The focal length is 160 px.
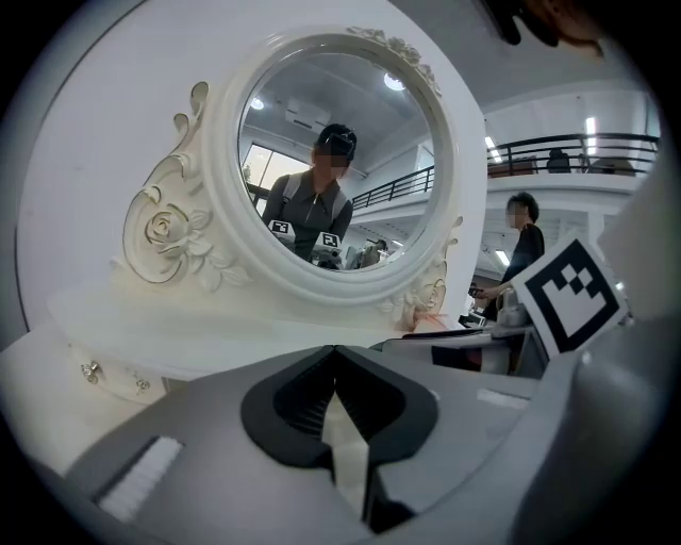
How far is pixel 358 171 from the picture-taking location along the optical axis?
526.0cm

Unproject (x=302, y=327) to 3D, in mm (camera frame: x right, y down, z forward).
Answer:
(-53, 91, 252)

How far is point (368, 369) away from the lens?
2.67 inches

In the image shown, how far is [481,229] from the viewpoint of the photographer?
1.726ft

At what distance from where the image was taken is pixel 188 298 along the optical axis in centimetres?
18.0

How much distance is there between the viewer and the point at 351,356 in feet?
0.29

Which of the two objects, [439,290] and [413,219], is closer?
[439,290]

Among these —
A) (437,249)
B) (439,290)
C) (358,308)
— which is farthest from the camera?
(439,290)

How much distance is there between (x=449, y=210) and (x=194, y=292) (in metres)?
0.52

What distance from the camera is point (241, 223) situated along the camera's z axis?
0.18m

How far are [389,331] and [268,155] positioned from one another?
16.630 ft

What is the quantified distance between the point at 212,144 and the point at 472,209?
0.70 m

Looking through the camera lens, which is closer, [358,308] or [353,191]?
[358,308]

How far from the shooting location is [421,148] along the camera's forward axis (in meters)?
3.22

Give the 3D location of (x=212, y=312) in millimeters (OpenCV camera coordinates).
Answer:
(-177, 59, 195)

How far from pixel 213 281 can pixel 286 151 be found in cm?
517.4

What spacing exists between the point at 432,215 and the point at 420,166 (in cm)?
440.6

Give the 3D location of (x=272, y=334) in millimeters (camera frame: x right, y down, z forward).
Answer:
(-88, 89, 209)

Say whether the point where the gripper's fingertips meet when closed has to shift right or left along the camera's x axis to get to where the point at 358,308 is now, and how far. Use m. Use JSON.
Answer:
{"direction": "right", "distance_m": 0.034}

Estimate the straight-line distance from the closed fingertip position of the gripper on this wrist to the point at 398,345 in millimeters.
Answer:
55

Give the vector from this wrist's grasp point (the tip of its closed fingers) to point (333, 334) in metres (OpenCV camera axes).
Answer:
(-0.011, 0.056, 0.156)

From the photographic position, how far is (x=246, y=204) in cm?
18.1

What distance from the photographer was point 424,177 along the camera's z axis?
3235 mm

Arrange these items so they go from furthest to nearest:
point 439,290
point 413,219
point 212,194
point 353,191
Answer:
1. point 353,191
2. point 413,219
3. point 439,290
4. point 212,194

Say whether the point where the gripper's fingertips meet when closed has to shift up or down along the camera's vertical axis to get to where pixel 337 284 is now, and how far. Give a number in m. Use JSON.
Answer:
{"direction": "up", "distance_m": 0.033}

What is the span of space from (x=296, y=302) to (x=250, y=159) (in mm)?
4996

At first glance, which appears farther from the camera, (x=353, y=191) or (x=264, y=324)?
(x=353, y=191)
